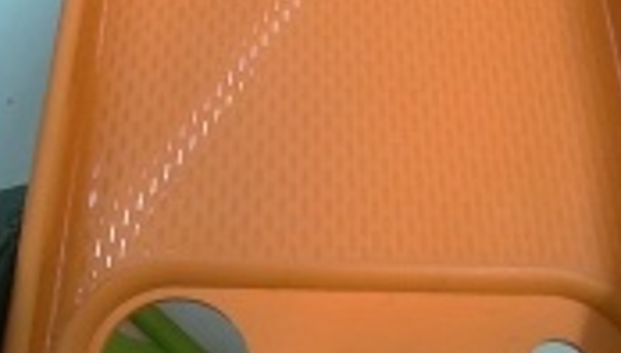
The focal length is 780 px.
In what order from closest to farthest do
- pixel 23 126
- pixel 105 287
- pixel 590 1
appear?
pixel 105 287
pixel 590 1
pixel 23 126

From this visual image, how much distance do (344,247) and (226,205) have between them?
0.014 metres

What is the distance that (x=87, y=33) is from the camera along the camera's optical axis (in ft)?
0.291

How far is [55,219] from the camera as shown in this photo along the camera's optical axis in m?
0.079

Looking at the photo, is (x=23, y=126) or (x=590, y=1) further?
(x=23, y=126)

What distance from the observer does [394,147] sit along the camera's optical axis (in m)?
0.090

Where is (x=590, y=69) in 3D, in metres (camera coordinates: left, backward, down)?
(-0.034, -0.095, -0.013)

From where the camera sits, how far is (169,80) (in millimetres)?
91

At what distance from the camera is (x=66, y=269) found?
0.080 m

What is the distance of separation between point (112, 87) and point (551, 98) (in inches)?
2.05

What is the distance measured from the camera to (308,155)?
8.8 cm

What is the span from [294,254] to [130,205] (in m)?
0.019

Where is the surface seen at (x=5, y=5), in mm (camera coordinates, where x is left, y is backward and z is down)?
(77, -193, -43)

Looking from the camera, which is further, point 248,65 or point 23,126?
point 23,126

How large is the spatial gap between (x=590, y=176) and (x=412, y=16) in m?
0.029

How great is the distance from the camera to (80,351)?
77 mm

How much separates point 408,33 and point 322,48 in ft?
0.036

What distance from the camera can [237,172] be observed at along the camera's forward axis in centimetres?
8.7

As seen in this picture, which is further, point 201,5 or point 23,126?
point 23,126

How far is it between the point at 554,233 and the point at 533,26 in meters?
0.028

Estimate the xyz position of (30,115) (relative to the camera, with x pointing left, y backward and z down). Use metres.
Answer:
(0.066, -0.181, -0.014)

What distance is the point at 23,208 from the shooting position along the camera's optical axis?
7.9 cm

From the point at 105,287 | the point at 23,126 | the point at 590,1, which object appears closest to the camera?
the point at 105,287
